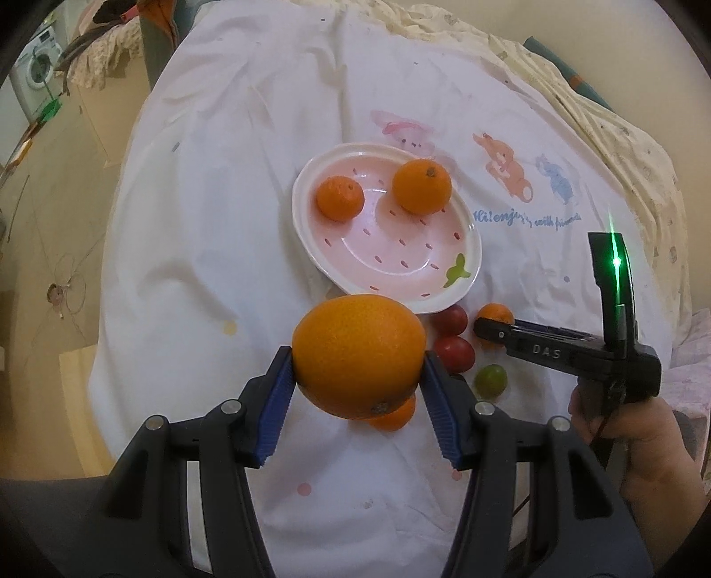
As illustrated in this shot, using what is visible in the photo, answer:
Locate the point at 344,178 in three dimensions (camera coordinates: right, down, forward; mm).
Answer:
(-12, -98, 238)

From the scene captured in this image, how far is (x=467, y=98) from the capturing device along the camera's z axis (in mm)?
419

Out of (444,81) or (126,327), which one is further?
(444,81)

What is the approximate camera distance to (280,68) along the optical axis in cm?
31.1

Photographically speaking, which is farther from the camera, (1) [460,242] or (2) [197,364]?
(1) [460,242]

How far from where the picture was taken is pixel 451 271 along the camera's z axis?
0.264 metres

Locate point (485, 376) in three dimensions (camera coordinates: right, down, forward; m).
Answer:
(0.118, 0.084, 0.222)

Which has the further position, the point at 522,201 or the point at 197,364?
the point at 522,201

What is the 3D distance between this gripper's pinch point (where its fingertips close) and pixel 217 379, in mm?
100

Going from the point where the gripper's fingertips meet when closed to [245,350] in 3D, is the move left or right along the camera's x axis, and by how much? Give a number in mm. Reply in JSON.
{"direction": "left", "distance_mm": 75}

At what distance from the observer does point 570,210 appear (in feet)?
1.211

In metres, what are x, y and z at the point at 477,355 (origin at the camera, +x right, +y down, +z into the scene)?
(0.118, 0.068, 0.245)

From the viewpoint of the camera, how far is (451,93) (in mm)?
410

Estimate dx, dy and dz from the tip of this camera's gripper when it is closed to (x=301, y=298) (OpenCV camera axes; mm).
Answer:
(-43, -25, 82)

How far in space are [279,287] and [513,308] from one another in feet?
0.807

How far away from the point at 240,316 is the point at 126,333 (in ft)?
0.333

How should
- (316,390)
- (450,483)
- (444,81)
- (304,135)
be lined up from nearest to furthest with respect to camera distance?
(316,390) < (450,483) < (304,135) < (444,81)

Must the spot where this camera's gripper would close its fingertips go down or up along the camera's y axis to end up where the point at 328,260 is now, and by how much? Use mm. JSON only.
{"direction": "up", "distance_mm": 55}

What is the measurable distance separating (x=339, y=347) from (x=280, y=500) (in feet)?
0.456

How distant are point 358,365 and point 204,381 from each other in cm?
12.3

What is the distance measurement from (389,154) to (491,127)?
0.904 feet

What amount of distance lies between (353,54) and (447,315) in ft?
1.542

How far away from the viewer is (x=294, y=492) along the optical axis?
0.146 m

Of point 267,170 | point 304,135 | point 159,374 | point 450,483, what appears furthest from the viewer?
point 304,135

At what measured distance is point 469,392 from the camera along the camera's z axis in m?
0.084

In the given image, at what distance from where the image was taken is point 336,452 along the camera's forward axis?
17.3 cm

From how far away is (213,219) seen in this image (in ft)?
0.639
